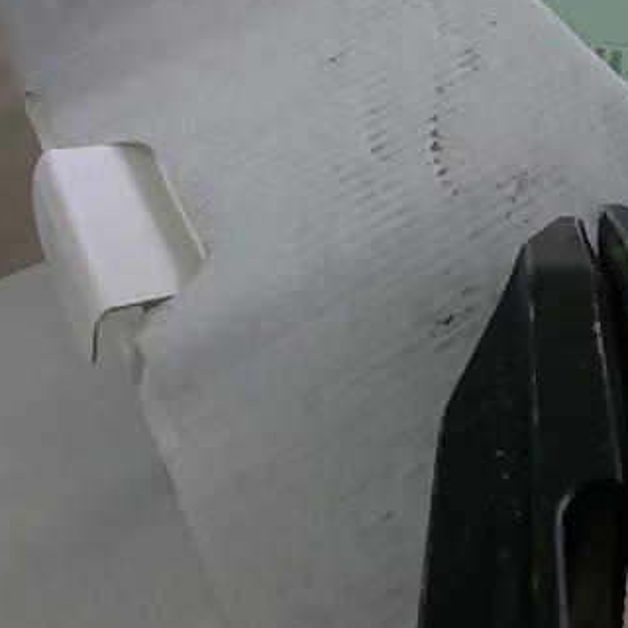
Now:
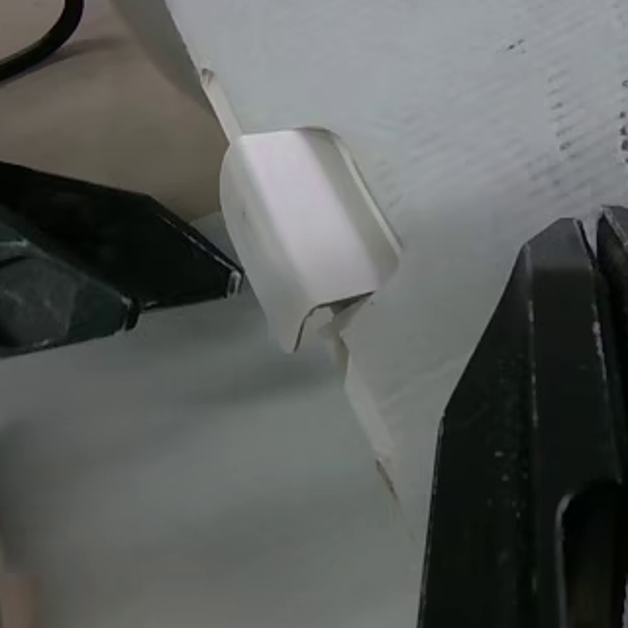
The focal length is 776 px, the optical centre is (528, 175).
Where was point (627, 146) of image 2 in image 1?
[436, 147]
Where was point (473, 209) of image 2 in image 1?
[280, 214]
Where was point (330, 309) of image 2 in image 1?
[125, 318]
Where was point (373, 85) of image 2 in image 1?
[194, 101]
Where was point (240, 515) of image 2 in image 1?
[105, 558]
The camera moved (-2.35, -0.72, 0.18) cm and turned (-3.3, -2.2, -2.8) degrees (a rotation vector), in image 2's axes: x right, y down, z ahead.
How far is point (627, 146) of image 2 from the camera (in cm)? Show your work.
Match in image 1: (436, 147)
Lens distortion: small
With the camera's turn undone = (436, 147) rotated by (3.3, 2.2, 2.8) degrees = (468, 99)
Shift in x = 468 - 627 = -159 px
Pixels from centre = 468 - 528 = -60 px
Depth = (focal length * move right - pixels from centre * move ahead) / shift = (776 * (-2.35) - (-60) * 0.18) / (-159) = (-1823.6 - (-10.8)) / (-159) = -1812.8 / (-159) = 11.4 cm
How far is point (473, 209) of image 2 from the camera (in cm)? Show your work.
Match in image 1: (280, 214)
Lens distortion: small
With the camera's turn undone = (280, 214) rotated by (3.3, 2.2, 2.8) degrees = (312, 158)
Shift in x = 312 - 473 = -161 px
Pixels from centre = 312 - 528 = -216 px
Depth = (focal length * move right - pixels from centre * move ahead) / shift = (776 * (-2.35) - (-216) * 0.18) / (-161) = (-1823.6 - (-38.88)) / (-161) = -1784.72 / (-161) = 11.1 cm
